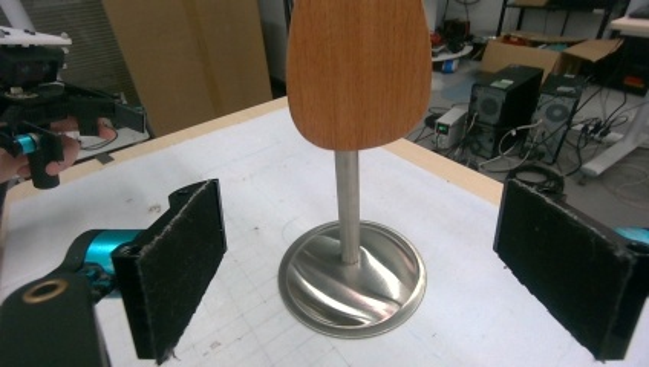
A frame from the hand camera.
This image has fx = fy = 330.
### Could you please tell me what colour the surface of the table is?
White

### Depth estimate for the surface at <118, 213>, please.
45.1 centimetres.

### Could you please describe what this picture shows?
A wooden paddle-shaped object on a metal stem with a round, shiny base stands on a white-covered table between two black gripper fingers, with a cardboard box, cables and electronic equipment in the background.

